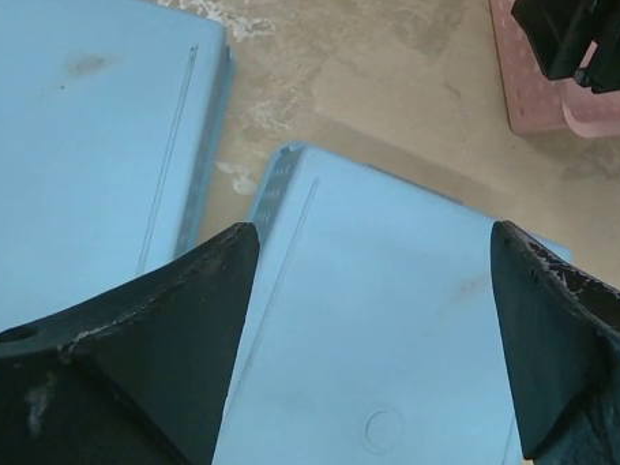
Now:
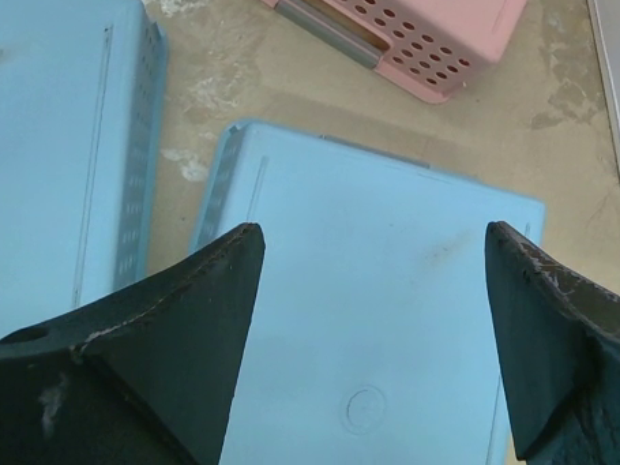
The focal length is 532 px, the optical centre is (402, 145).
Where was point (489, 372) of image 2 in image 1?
[503, 410]
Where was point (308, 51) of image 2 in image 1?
[360, 85]
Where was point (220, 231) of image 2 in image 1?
[267, 242]
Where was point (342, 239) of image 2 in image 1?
[378, 263]
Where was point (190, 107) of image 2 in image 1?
[247, 125]
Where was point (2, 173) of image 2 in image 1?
[86, 168]
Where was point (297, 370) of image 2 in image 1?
[323, 383]
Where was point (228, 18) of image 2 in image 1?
[290, 48]
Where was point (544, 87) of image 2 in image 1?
[577, 141]
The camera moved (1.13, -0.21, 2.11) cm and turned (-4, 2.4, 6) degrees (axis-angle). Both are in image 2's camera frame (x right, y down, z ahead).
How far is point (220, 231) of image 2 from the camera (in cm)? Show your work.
In image 1: (267, 242)
Lens distortion: small
Corrected for the turn = (267, 242) rotated by (4, -2.4, -6) degrees = (254, 220)
Disparity in x = 254 − 220 = 34 px
Pixels from centre = 254 − 402 = -148 px
Depth = (focal length × move right − pixels from centre × move ahead) / disparity = (532 × 1.13 − (-148) × 2.11) / 34 = (601.16 − (-312.28)) / 34 = 913.44 / 34 = 26.9 cm
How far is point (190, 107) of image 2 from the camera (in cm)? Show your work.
In image 1: (247, 125)
Lens distortion: small
Corrected for the turn = (247, 125) rotated by (4, -2.4, -6) degrees = (219, 105)
Disparity in x = 219 − 190 = 29 px
Pixels from centre = 219 − 402 = -183 px
Depth = (focal length × move right − pixels from centre × move ahead) / disparity = (532 × 1.13 − (-183) × 2.11) / 29 = (601.16 − (-386.13)) / 29 = 987.29 / 29 = 34.0 cm
